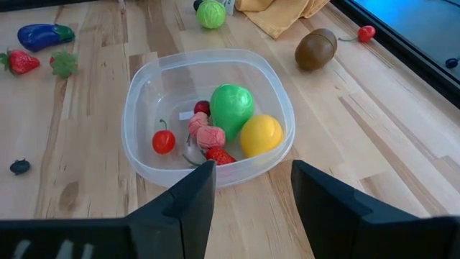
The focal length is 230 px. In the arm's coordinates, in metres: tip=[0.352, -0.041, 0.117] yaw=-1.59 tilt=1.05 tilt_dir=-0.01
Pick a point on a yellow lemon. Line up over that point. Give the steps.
Yellow lemon: at (261, 139)
Spot straight below the gripper: (249, 243)
Error right in the image ≈ 0.012 m
Error up in the image ≈ 0.084 m
Image right, in the arm's axes = (cos(yaw), sin(yaw)) = (cos(-1.59), sin(-1.59)) = (-0.019, -1.000)
Image up, in the arm's axes = (-sin(yaw), cos(yaw)) = (1.000, -0.019)
Move = error right * image right + error up * image up = 0.012 * (-0.019, -1.000) + 0.084 * (1.000, -0.019) = (0.084, -0.014) m
Goal = tip + move = (0.352, -0.041) + (0.084, -0.014) = (0.436, -0.055) m
Distance to move = sqrt(0.084^2 + (-0.014)^2) = 0.085 m
Lined up to begin with (within 0.02 m)? 0.085 >= 0.02, so no
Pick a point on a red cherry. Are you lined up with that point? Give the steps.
Red cherry: at (202, 106)
Spot straight below the gripper: (249, 243)
Error right in the image ≈ -0.051 m
Error up in the image ≈ 0.136 m
Image right, in the arm's axes = (cos(yaw), sin(yaw)) = (cos(-1.59), sin(-1.59)) = (-0.019, -1.000)
Image up, in the arm's axes = (-sin(yaw), cos(yaw)) = (1.000, -0.019)
Move = error right * image right + error up * image up = -0.051 * (-0.019, -1.000) + 0.136 * (1.000, -0.019) = (0.137, 0.048) m
Goal = tip + move = (0.352, -0.041) + (0.137, 0.048) = (0.489, 0.007) m
Distance to move = sqrt(0.137^2 + 0.048^2) = 0.145 m
Lined up (within 0.02 m)? 0.145 >= 0.02, so no
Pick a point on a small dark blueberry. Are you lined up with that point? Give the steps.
Small dark blueberry: at (19, 167)
Spot straight below the gripper: (249, 243)
Error right in the image ≈ -0.238 m
Error up in the image ≈ 0.067 m
Image right, in the arm's axes = (cos(yaw), sin(yaw)) = (cos(-1.59), sin(-1.59)) = (-0.019, -1.000)
Image up, in the arm's axes = (-sin(yaw), cos(yaw)) = (1.000, -0.019)
Move = error right * image right + error up * image up = -0.238 * (-0.019, -1.000) + 0.067 * (1.000, -0.019) = (0.072, 0.237) m
Goal = tip + move = (0.352, -0.041) + (0.072, 0.237) = (0.424, 0.196) m
Distance to move = sqrt(0.072^2 + 0.237^2) = 0.248 m
Lined up (within 0.02 m)? 0.248 >= 0.02, so no
